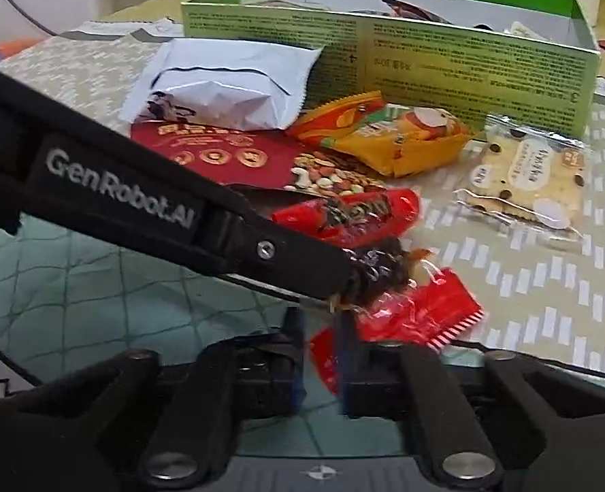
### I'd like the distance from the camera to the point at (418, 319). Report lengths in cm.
It's about 17.4 cm away.

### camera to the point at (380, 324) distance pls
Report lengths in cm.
It's about 17.0 cm away.

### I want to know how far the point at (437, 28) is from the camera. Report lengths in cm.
Roughly 26.2 cm.

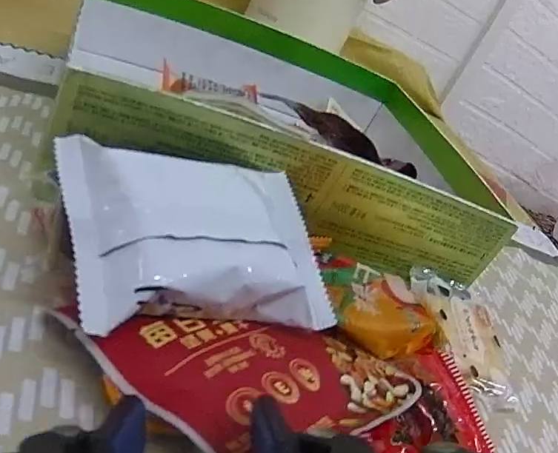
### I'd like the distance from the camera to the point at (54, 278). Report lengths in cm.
It's about 20.9 cm away.

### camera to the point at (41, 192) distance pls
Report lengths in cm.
It's about 24.5 cm away.

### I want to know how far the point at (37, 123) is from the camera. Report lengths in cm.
Roughly 29.2 cm.

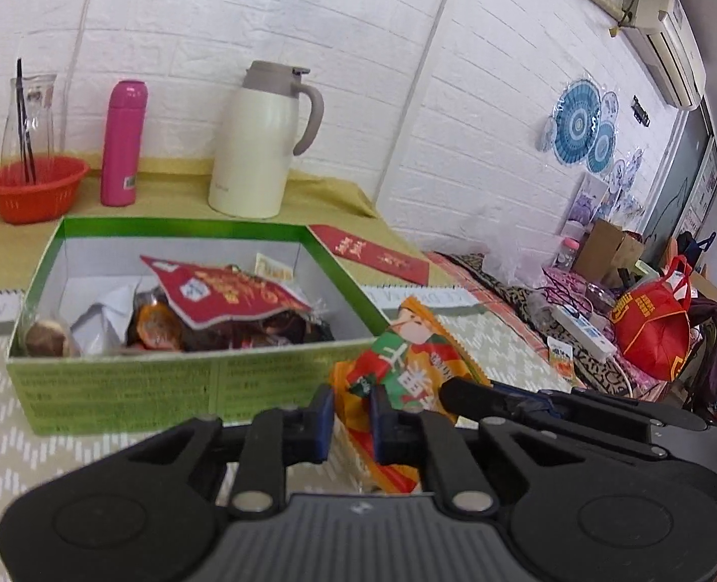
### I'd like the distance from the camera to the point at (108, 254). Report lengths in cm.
It's about 32.7 cm away.

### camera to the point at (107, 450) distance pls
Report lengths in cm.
It's about 18.9 cm away.

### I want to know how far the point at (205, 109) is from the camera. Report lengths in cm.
Roughly 56.6 cm.

